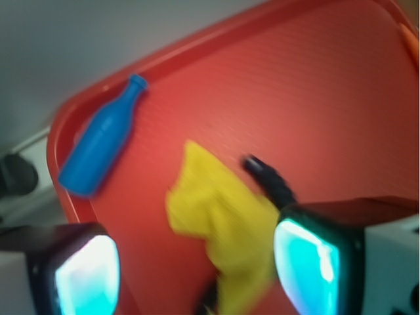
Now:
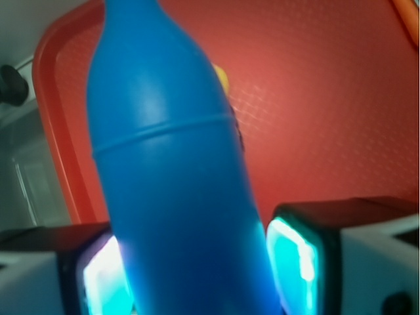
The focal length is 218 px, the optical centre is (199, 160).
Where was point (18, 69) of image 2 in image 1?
[20, 151]
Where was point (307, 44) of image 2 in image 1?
[362, 118]
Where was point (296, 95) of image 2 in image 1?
[359, 171]
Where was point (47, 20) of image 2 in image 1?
[61, 95]
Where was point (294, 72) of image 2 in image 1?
[355, 147]
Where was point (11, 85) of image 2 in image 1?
[18, 177]
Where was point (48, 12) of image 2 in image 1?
[64, 87]
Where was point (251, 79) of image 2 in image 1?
[314, 158]
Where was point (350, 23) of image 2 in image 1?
[395, 92]
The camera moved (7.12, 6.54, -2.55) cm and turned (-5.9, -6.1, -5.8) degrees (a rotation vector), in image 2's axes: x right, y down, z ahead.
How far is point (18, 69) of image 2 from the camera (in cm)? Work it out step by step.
Same point in image 1: (20, 151)
Lens distortion: too large to triangulate
Depth by eye ≈ 24.8 cm
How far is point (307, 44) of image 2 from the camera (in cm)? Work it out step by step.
Same point in image 1: (362, 118)
Lens distortion: too large to triangulate
Depth by eye ≈ 19.0 cm
